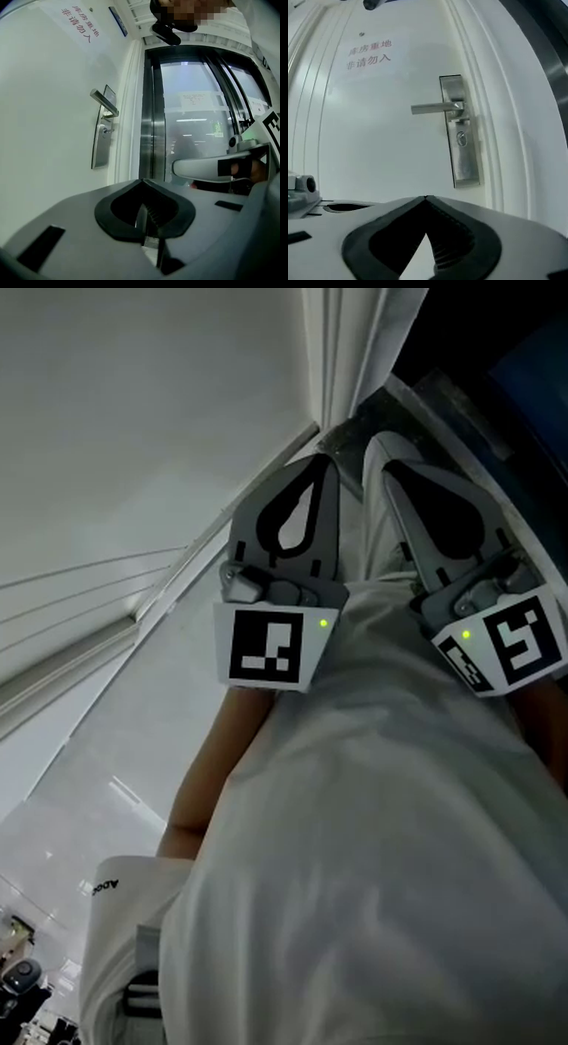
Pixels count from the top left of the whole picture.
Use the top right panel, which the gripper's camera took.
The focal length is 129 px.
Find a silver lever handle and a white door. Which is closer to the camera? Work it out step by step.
Silver lever handle: pixel (438, 109), depth ≈ 30.3 cm
White door: pixel (373, 129), depth ≈ 37.1 cm
Comparison: 30.3 < 37.1
Closer to the camera: silver lever handle
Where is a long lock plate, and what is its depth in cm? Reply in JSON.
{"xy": [461, 147], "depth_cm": 33.9}
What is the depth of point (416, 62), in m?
0.41
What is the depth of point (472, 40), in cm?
37.3
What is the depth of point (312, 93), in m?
0.41
